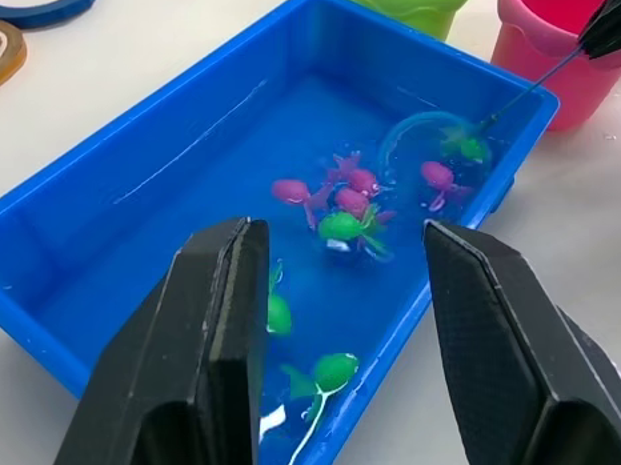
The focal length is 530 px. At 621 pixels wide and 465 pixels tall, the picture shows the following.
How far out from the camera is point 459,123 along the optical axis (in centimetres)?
36.0

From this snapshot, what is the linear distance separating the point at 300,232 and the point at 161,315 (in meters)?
0.26

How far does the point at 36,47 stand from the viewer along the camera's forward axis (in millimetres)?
455

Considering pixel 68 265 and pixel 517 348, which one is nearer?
pixel 517 348

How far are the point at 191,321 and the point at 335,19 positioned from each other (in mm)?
360

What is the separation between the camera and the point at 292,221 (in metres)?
0.33

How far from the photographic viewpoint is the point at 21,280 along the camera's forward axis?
276mm

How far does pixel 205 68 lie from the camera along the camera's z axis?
12.45 inches

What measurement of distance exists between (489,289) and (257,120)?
330mm

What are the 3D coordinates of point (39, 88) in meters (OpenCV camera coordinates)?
(-0.220, -0.117, 0.425)

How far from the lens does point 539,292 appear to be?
0.227ft

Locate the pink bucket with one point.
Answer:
(565,35)

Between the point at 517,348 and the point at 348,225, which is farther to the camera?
the point at 348,225

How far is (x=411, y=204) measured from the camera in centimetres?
34.3

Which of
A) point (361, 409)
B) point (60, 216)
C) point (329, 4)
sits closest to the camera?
point (361, 409)

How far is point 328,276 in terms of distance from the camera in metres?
0.31

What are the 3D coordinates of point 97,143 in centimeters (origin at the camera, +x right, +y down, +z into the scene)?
(-11.1, -4.7, 27.6)

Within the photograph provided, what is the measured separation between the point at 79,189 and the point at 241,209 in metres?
0.10
